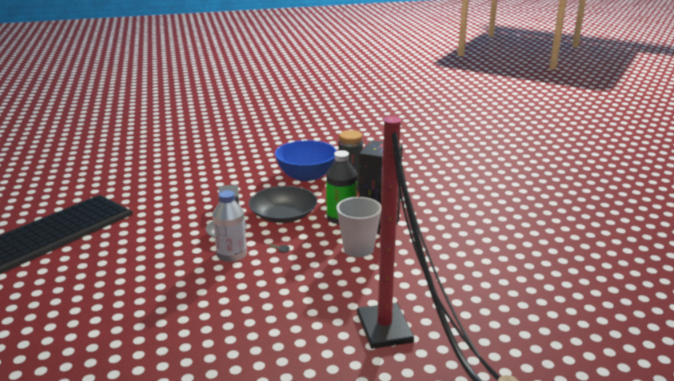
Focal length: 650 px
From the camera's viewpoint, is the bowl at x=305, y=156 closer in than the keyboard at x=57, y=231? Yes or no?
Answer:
no
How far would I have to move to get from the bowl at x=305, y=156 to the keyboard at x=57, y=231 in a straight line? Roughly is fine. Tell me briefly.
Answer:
About 0.6 meters, straight-line.
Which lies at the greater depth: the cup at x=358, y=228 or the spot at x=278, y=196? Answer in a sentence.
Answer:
I'd go with the spot at x=278, y=196.
